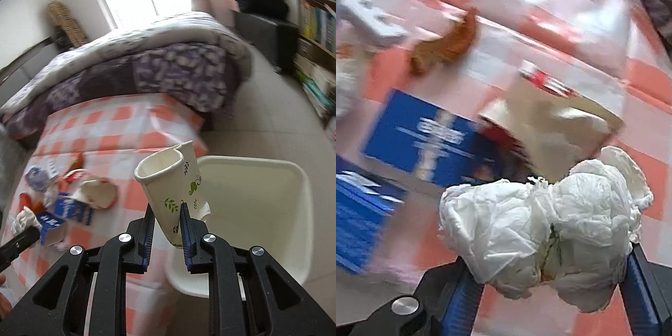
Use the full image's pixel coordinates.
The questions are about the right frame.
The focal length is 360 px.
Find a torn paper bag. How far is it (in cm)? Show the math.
Position in the image: (559, 125)
Edge pixels: (522, 153), (577, 91)
Apparent size = √((577 − 522)² + (153 − 91)²) = 83 px
True size ≈ 5.2 cm
Distance from the camera = focal length × true size / apparent size = 360 × 5.2 / 83 = 22.6 cm
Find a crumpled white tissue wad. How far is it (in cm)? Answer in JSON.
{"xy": [545, 230], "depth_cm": 10.2}
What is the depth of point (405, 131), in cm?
22.0
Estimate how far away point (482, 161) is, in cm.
23.2
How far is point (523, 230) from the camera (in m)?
0.101
